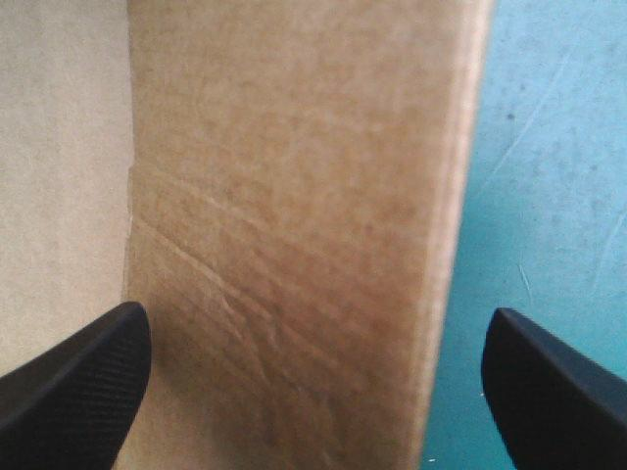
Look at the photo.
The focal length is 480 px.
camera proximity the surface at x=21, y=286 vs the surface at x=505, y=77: The surface at x=505, y=77
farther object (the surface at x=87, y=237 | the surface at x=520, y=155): The surface at x=87, y=237
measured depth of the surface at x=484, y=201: 17 centimeters
